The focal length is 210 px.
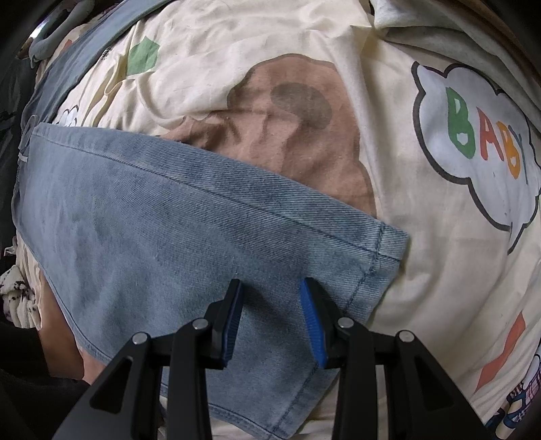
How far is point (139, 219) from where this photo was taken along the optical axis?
0.12 m

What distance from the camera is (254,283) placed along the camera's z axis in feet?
0.39

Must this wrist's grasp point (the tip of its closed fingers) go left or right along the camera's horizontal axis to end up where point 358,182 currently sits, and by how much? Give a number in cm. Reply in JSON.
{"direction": "right", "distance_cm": 4.7}

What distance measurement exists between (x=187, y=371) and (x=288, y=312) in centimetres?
7.6

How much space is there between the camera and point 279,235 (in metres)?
0.11

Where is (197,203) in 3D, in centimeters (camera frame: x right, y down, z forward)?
(-4.2, -1.4, 11.3)

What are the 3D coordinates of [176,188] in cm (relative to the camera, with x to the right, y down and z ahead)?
(-5.7, -2.4, 11.4)

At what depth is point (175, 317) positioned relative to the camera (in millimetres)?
125

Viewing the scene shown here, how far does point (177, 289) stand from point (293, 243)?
0.08 metres

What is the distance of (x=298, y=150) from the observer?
0.354ft

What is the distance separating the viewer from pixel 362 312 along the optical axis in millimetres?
106

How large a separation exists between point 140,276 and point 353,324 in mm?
139

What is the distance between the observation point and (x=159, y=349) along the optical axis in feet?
0.21

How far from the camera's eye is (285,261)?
0.369 ft

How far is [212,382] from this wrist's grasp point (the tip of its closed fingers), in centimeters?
10.4

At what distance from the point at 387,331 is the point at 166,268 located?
0.15m

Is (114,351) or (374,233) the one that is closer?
(374,233)

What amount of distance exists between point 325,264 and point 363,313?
39 mm

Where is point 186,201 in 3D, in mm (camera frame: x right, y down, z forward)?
(-50, -16, 114)

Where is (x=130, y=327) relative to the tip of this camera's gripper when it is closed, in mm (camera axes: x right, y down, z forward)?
(-122, 48, 4)

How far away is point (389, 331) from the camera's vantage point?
0.11 meters

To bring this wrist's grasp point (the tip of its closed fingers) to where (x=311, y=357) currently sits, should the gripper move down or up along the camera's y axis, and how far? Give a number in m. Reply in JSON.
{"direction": "down", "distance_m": 0.051}
